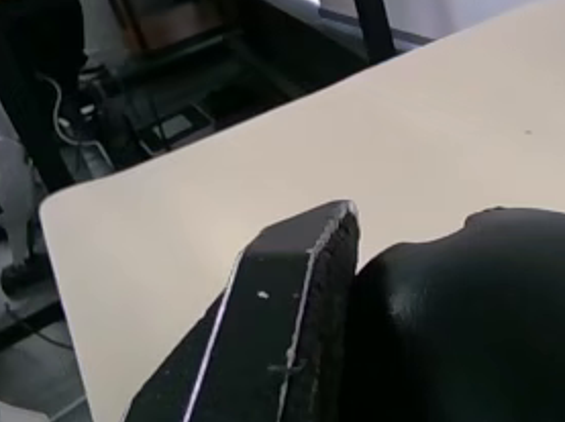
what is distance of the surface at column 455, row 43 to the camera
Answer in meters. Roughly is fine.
0.86
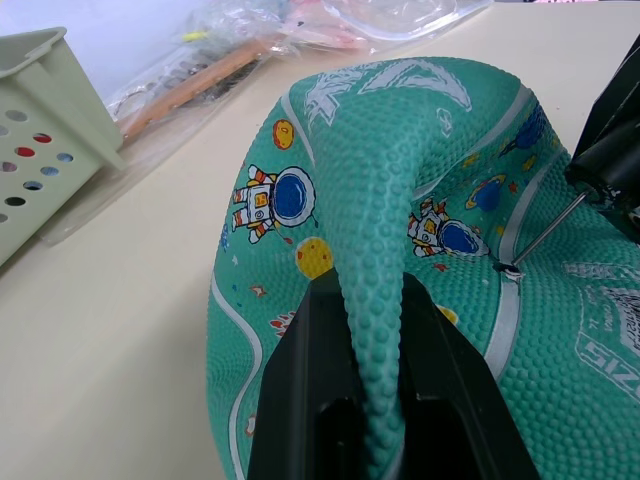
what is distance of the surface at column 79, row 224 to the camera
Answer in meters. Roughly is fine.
0.34
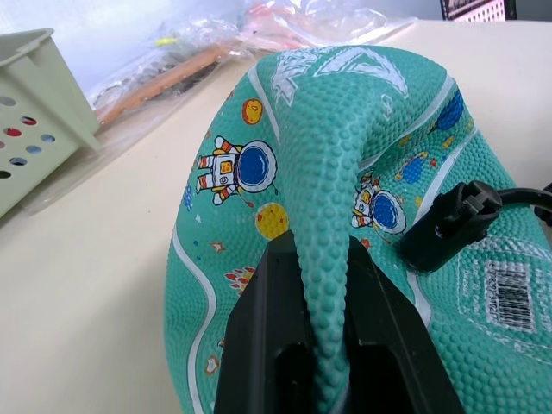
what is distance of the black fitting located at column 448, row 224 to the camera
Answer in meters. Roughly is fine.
0.11
